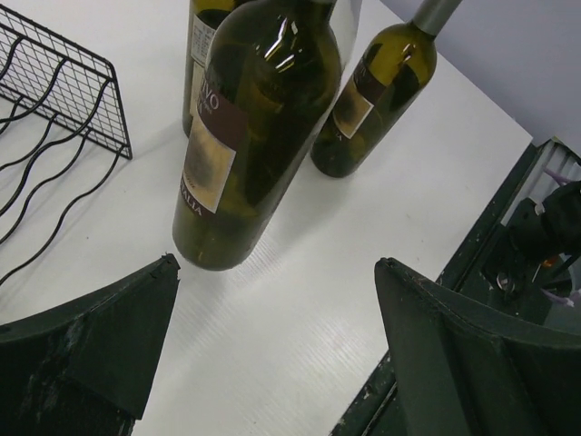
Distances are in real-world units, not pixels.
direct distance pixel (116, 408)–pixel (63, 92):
46.1 centimeters
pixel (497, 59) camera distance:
69.2 centimeters
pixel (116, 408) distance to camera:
9.9 centimeters
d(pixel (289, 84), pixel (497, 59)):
70.3 centimeters
